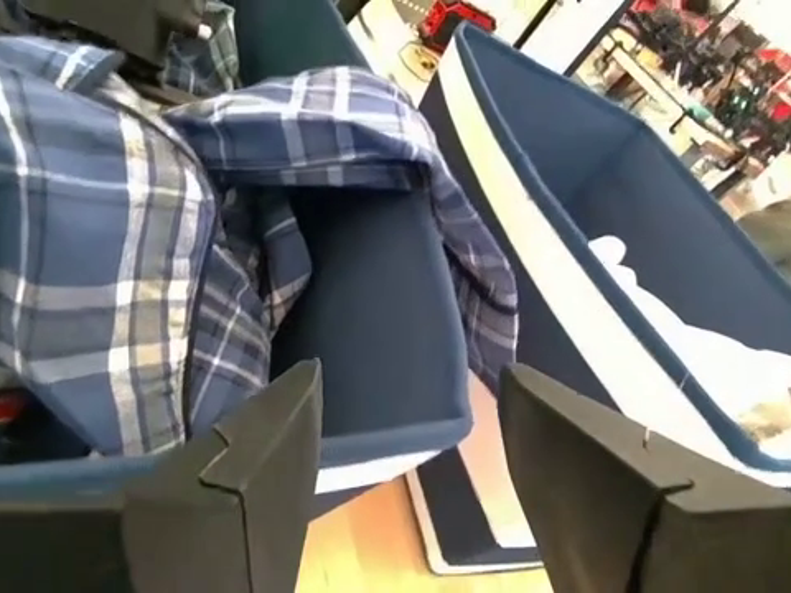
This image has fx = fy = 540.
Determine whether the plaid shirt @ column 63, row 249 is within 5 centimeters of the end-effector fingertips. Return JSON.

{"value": false}

